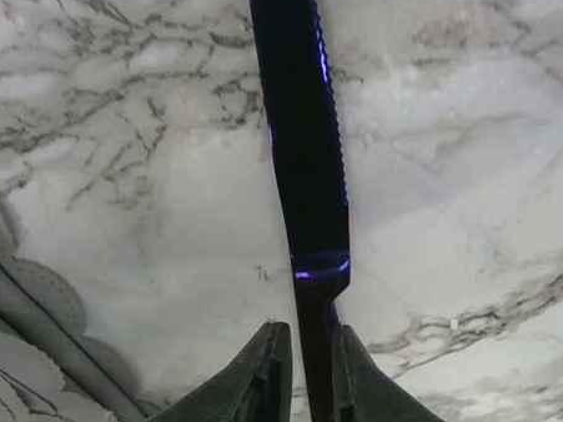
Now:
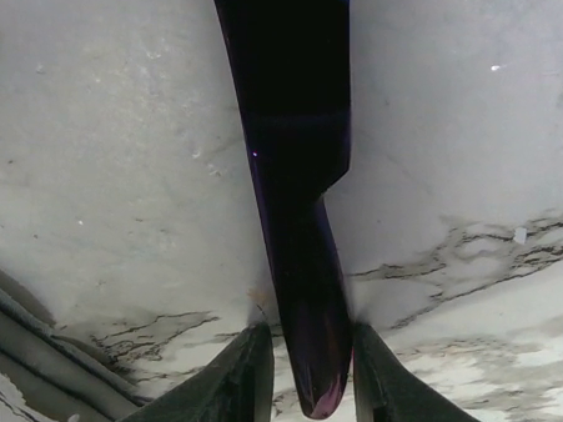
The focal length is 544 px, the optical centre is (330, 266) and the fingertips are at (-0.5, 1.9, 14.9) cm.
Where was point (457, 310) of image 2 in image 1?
[418, 375]
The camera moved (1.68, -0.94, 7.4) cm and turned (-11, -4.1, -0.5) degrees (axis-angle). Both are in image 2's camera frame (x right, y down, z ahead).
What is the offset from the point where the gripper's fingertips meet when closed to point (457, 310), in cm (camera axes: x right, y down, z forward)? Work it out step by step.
In image 1: (418, 375)
Lens distortion: small
Corrected for the turn = (418, 375) rotated by (11, 4.1, 0.5) degrees = (456, 271)
Shift in y = 271 − 310 = -39 px
Pixels from centre = 271 − 266 = 5 px
Depth = (focal length × move down − pixels from centre × move ahead) / shift = (544 × (-0.94) − 5 × 7.4) / (-39) = (-511.36 − 37) / (-39) = -548.36 / (-39) = 14.1 cm
Right of the camera = (x − centre x) × depth / focal length = (457 − 330) × 14.1 / 544 = 3.3 cm
Down from the camera = (y − centre y) × depth / focal length = (310 − 266) × 14.1 / 544 = 1.1 cm
From the fingertips = (right, down, depth) − fingertips = (3.3, 1.1, 14.1) − (-0.5, 1.9, 14.9) = (3.8, -0.8, -0.8) cm
Is that point where the fingertips would close? maybe
